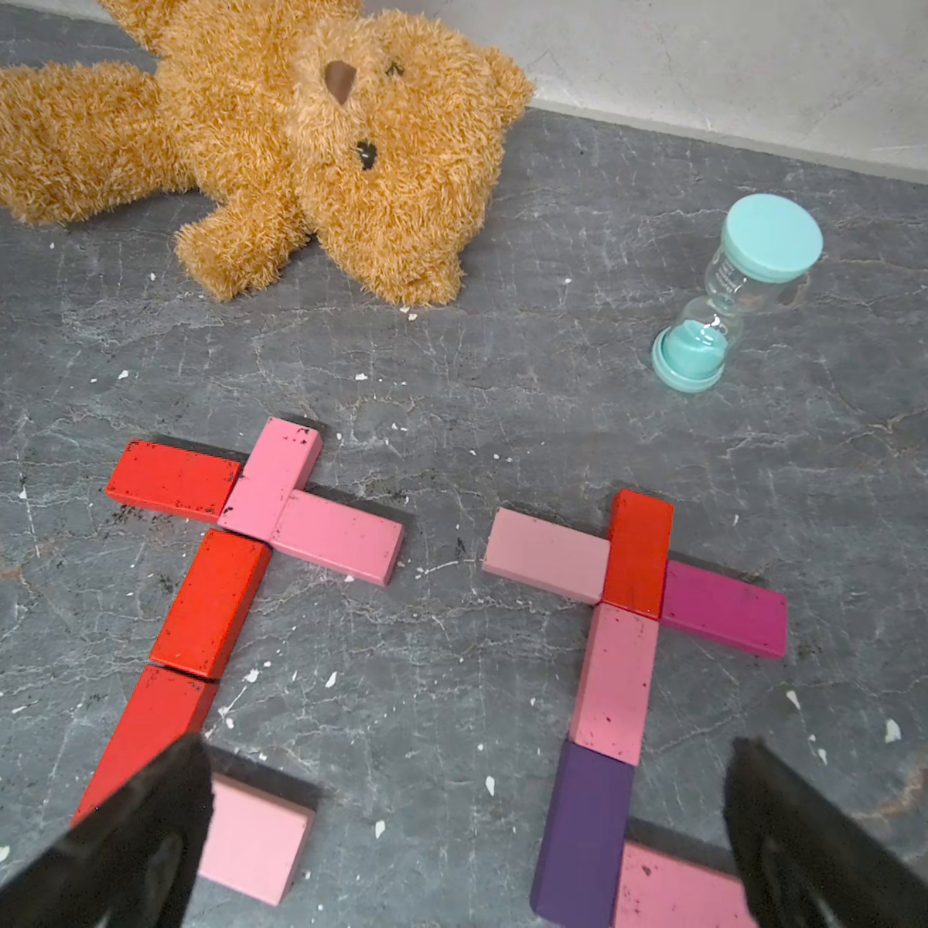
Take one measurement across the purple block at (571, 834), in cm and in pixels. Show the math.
Actual size ≈ 3.3 cm
Edge pixels: (544, 829), (623, 844)
Apparent size = √((623 − 544)² + (844 − 829)²) = 80 px
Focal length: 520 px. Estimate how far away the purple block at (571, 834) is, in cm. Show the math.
Depth = focal length × actual size ÷ apparent size = 520 × 3.3 ÷ 80 = 21.4 cm
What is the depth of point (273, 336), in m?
0.32
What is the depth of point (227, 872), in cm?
20.5
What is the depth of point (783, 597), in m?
0.26
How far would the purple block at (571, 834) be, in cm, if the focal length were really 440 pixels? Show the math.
Depth = focal length × actual size ÷ apparent size = 440 × 3.3 ÷ 80 = 18.1 cm
